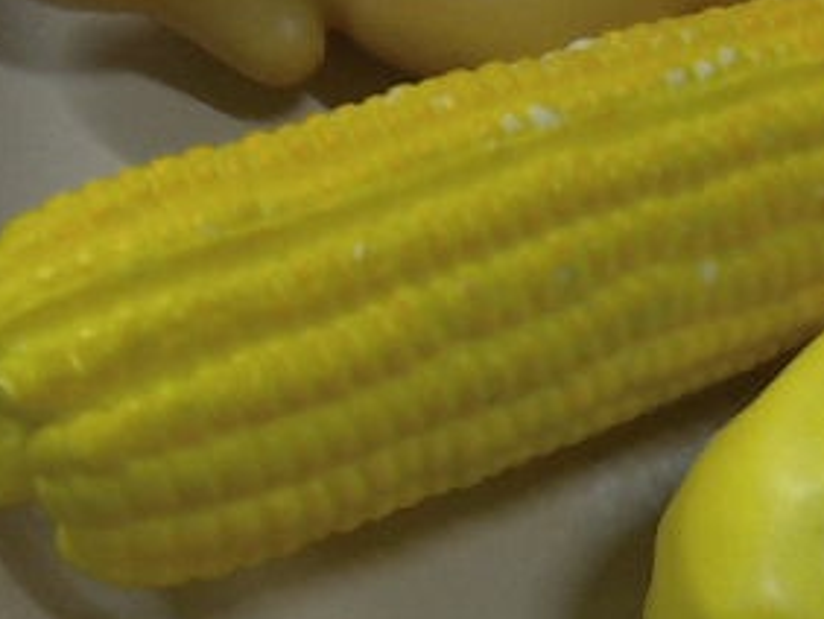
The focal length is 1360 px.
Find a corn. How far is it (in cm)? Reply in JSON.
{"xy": [258, 343], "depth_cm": 16.5}
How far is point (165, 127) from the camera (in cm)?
22.8
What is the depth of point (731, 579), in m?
0.156
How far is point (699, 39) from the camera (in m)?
0.180
